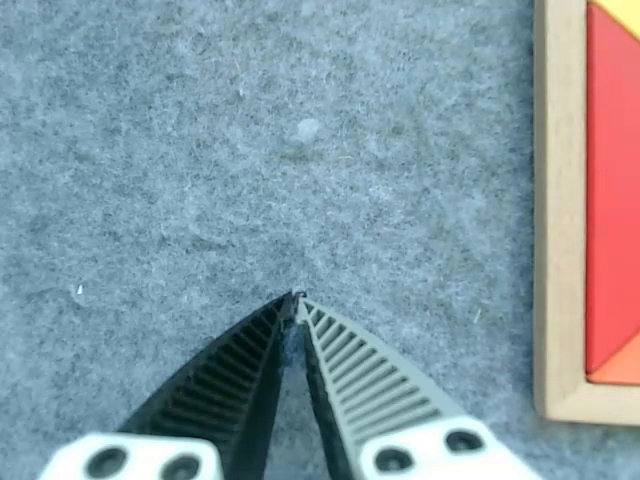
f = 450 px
<question>What's the depth of the surface at column 11, row 398 in this frame?</question>
<answer>5.7 in.</answer>
<question>Based on this photo, what's the distance between the surface at column 11, row 398 and the surface at column 452, row 64?</question>
<answer>6.8 in.</answer>
<question>Give the 3D distance separating the surface at column 524, row 46 and the surface at column 50, row 393.</question>
<answer>7.0 in.</answer>
<question>What is the depth value of the surface at column 466, row 127?</question>
<answer>5.1 in.</answer>
<question>Identify the one closer to the camera: the surface at column 50, row 393 or the surface at column 543, row 329.</question>
<answer>The surface at column 543, row 329.</answer>
